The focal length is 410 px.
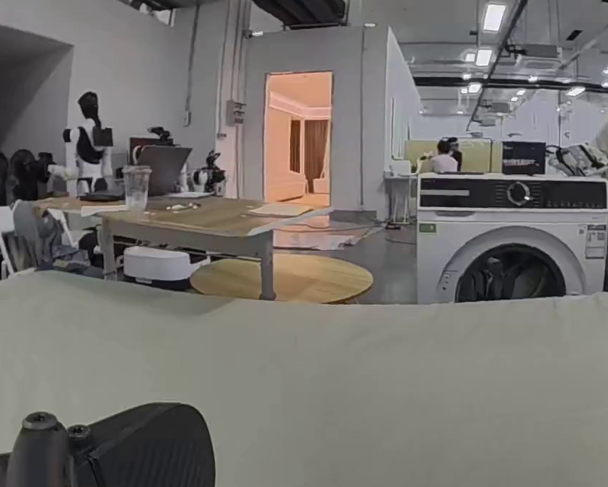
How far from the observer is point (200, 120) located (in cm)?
597.9

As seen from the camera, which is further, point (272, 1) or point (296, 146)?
point (296, 146)

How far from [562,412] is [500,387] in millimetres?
101

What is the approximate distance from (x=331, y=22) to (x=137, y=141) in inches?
132.96

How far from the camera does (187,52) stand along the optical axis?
5875mm

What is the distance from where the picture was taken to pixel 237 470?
1.273ft

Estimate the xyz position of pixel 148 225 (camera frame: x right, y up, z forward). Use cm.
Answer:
(-43.3, 4.1, 110.7)

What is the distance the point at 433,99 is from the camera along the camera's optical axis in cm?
723.1

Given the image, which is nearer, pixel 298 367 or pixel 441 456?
pixel 441 456

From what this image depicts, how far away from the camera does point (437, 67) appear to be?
7.281 meters

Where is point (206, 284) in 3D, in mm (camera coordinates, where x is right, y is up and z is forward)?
(-391, -162, 1633)

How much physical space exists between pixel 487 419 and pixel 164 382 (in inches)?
17.49

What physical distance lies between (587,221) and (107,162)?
12.655 feet

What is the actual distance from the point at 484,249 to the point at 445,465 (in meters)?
0.863

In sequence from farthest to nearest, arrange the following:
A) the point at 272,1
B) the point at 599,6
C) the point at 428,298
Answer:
the point at 599,6, the point at 272,1, the point at 428,298

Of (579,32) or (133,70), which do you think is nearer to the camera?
(133,70)

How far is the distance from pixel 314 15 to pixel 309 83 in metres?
1.138

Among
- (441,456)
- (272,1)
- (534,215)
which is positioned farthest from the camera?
(272,1)

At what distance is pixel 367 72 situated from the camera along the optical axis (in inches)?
229.72

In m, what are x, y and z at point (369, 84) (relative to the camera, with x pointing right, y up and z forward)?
(0.903, 2.402, 5.854)

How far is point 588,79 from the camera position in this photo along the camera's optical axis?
6.283m

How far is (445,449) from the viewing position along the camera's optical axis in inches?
15.16

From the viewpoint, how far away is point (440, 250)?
3.752 feet
